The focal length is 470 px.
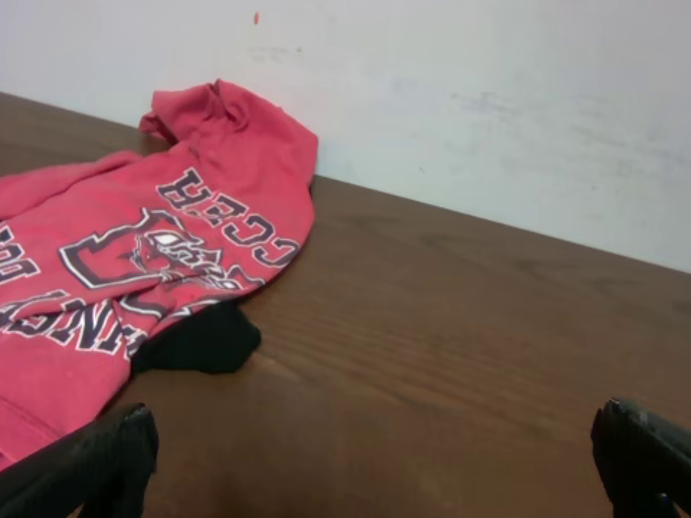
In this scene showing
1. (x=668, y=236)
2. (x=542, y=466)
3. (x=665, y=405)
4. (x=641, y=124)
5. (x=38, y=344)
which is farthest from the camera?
(x=668, y=236)

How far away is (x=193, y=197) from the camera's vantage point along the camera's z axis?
0.438 metres

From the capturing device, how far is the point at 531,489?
11.00 inches

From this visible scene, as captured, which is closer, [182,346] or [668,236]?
[182,346]

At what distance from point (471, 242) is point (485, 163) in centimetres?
11.0

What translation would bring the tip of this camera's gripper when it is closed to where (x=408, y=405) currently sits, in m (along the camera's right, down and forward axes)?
(0.038, 0.066, 0.223)

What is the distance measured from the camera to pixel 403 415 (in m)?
0.310

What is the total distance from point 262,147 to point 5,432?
36.2cm

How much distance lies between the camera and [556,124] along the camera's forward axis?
1.783ft

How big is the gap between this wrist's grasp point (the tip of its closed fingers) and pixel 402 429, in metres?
0.221

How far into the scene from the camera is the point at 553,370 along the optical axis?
1.248 ft

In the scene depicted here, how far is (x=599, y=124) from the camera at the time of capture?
21.09 inches

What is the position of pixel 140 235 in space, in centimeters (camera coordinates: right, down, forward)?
(-15.4, -1.8, 36.3)

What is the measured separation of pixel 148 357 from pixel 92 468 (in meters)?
0.235

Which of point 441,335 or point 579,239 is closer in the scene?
point 441,335

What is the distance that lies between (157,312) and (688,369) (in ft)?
1.530

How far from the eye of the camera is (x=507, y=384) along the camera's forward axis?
354mm

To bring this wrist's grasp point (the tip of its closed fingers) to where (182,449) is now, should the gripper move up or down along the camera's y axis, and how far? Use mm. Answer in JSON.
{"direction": "down", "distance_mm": 71}

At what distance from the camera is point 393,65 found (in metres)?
0.540

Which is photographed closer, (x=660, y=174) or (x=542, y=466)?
(x=542, y=466)

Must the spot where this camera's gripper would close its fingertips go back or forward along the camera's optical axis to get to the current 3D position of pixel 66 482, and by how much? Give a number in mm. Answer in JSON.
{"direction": "back", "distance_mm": 23}

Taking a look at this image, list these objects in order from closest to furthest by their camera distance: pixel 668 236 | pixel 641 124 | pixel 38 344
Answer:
pixel 38 344
pixel 641 124
pixel 668 236

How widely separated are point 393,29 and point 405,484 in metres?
0.464

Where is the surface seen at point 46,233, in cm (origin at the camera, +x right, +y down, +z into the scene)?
(-21.0, -1.8, 34.2)

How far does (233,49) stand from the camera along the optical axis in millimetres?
559

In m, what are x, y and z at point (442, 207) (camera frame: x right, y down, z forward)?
(0.129, -0.068, 0.613)

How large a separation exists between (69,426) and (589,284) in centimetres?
50.8
